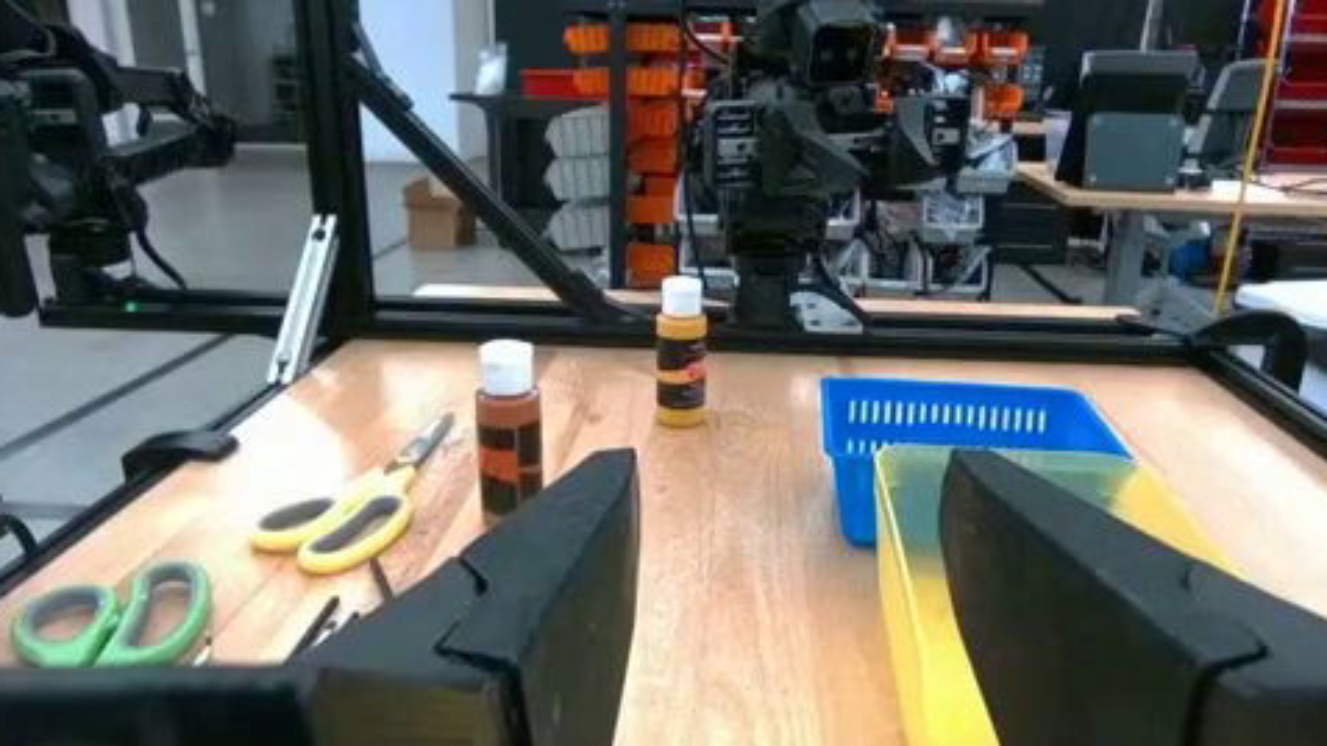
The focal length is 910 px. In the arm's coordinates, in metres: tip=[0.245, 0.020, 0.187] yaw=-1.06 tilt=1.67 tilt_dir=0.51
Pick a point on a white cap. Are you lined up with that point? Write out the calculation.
White cap: pixel (507, 354)
Spot straight below the gripper: below the picture
Error right in the picture ≈ -0.108 m
Error up in the picture ≈ 0.338 m
Picture right, in the arm's axes = (cos(yaw), sin(yaw)) = (cos(-1.06), sin(-1.06)) = (0.489, -0.872)
Picture up, in the arm's axes = (-sin(yaw), cos(yaw)) = (0.872, 0.489)
Move = error right * picture right + error up * picture up = -0.108 * (0.489, -0.872) + 0.338 * (0.872, 0.489) = (0.242, 0.259) m
Target = tip + move = (0.245, 0.020) + (0.242, 0.259) = (0.487, 0.279) m
Distance to move = sqrt(0.242^2 + 0.259^2) = 0.354 m
Lined up (within 0.02 m)? 0.354 >= 0.02, so no
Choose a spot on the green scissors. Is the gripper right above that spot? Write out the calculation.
Green scissors: pixel (104, 647)
Spot straight below the gripper: below the picture
Error right in the picture ≈ -0.255 m
Error up in the picture ≈ 0.223 m
Picture right, in the arm's axes = (cos(yaw), sin(yaw)) = (cos(-1.06), sin(-1.06)) = (0.489, -0.872)
Picture up, in the arm's axes = (-sin(yaw), cos(yaw)) = (0.872, 0.489)
Move = error right * picture right + error up * picture up = -0.255 * (0.489, -0.872) + 0.223 * (0.872, 0.489) = (0.070, 0.331) m
Target = tip + move = (0.245, 0.020) + (0.070, 0.331) = (0.315, 0.351) m
Distance to move = sqrt(0.070^2 + 0.331^2) = 0.338 m
Lined up (within 0.02 m)? 0.338 >= 0.02, so no
